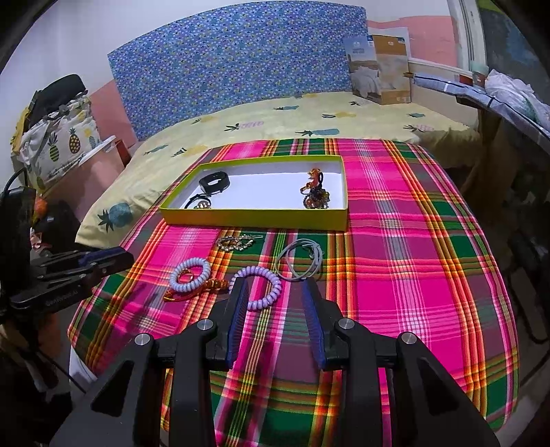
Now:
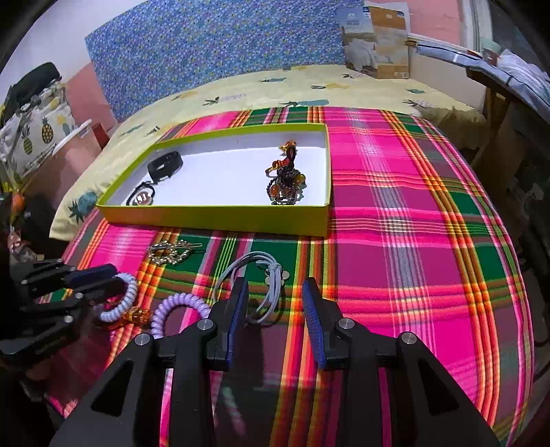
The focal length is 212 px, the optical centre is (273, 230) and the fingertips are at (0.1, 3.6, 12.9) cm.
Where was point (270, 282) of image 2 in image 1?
[314, 256]
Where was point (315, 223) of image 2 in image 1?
[339, 221]
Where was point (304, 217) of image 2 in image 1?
[332, 217]
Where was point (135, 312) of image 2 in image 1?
[213, 281]
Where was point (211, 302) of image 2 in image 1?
[274, 271]
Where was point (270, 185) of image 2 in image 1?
[306, 199]
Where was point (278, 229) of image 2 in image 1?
[314, 226]
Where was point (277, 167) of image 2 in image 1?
[309, 187]
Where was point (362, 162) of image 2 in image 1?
[368, 183]
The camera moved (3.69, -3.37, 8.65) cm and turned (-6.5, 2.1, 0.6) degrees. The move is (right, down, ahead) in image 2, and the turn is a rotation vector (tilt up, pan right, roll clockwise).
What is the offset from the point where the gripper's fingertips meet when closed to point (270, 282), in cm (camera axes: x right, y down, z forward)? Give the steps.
Match in image 1: (314, 256)
Lens distortion: small
With the camera's turn undone = (314, 256) rotated by (6.5, -2.1, -0.6) degrees = (306, 231)
Parallax in y = 231 - 282 = -51 px
Pixels from centre = 231 - 230 = 1 px
Depth = (focal length · move down - pixels from centre · move ahead) / parallax = (212 · (-3.37) - 1 · 8.65) / (-51) = (-714.44 - 8.65) / (-51) = -723.09 / (-51) = 14.2 cm
Right of the camera ≈ -0.3 cm
Down from the camera ≈ 3.6 cm
From the fingertips = (right, down, depth) - fingertips = (-0.3, 3.6, 14.2) - (0.1, 3.6, 12.9) = (-0.4, 0.0, 1.3) cm
Between the fingers? maybe
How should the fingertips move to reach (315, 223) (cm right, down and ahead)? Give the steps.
Match in image 1: (339, 221)
Lens distortion: small
With the camera's turn undone = (339, 221) rotated by (6.5, -2.1, -0.6) degrees = (331, 196)
Parallax in y = 196 - 223 = -27 px
Pixels from centre = 196 - 230 = -34 px
Depth = (focal length · move down - pixels from centre · move ahead) / parallax = (212 · (-3.37) - (-34) · 8.65) / (-27) = (-714.44 - (-294.1)) / (-27) = -420.34 / (-27) = 15.6 cm
Right of the camera = (x - centre x) · depth / focal length = (315 - 273) · 15.6 / 212 = 3.1 cm
Down from the camera = (y - centre y) · depth / focal length = (223 - 230) · 15.6 / 212 = -0.5 cm
From the fingertips = (right, down, depth) - fingertips = (3.1, -0.5, 15.6) - (0.1, 3.6, 12.9) = (3.0, -4.1, 2.7) cm
Between the fingers? no
